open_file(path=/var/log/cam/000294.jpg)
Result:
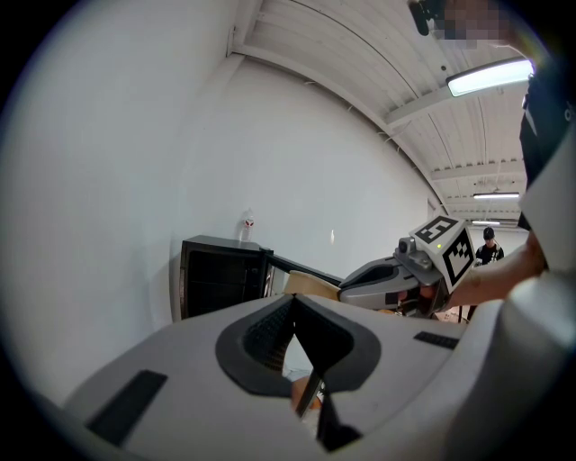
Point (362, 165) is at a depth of 135 cm.
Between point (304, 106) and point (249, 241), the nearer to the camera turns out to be point (249, 241).
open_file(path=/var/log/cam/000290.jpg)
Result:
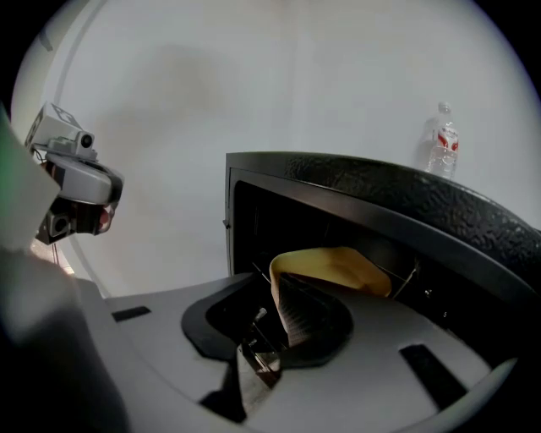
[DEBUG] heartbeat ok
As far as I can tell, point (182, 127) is 34 cm from the camera.
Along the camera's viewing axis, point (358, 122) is 29 cm out.
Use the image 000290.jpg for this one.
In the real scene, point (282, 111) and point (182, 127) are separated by 43 cm, point to point.
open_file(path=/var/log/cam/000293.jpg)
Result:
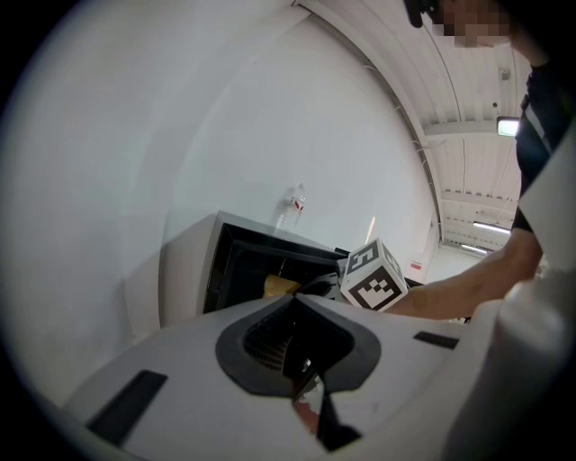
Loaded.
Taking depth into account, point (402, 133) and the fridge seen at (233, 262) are 204 cm apart.
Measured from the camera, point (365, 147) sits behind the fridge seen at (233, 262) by 62 cm.
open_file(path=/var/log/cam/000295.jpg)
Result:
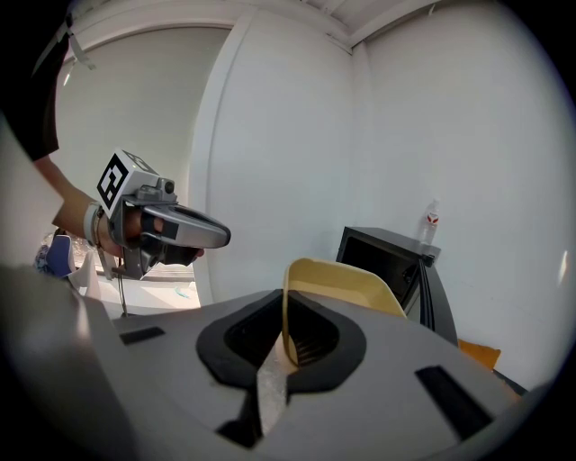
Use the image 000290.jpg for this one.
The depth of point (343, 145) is 35 cm.
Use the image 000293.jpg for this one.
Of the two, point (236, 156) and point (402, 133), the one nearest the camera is point (236, 156).
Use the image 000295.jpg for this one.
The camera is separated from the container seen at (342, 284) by 16 cm.
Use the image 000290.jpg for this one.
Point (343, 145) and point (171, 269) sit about 85 cm from each other.
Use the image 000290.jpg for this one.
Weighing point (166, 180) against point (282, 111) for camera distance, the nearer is point (166, 180).
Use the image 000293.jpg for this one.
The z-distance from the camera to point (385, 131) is 93 cm.
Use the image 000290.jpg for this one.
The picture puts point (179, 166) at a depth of 38 cm.
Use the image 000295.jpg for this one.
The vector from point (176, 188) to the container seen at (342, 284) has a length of 97 cm.
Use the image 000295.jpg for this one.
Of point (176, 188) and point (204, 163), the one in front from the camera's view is point (204, 163).
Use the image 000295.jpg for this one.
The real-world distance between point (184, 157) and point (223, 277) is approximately 78 cm.
